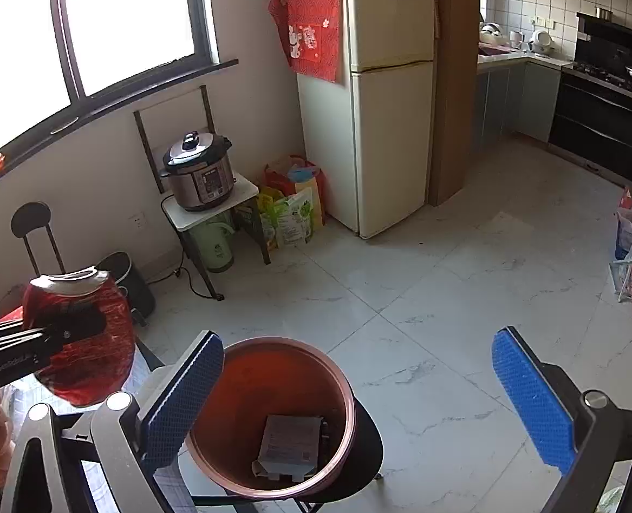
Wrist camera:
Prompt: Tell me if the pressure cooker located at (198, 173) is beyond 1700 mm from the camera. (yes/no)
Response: no

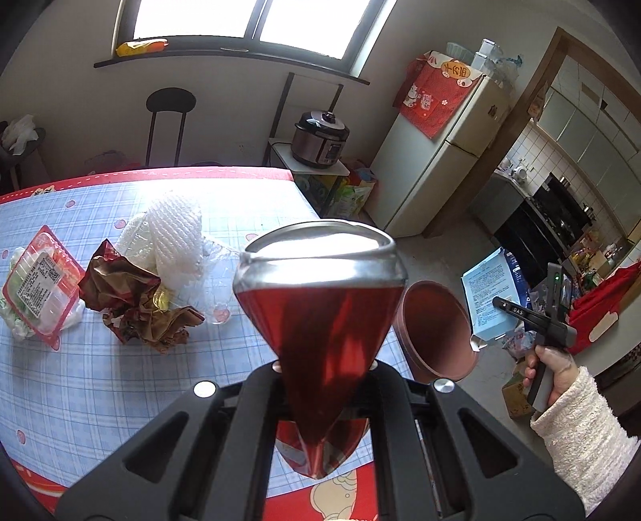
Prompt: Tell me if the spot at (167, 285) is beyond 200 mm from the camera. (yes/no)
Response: yes

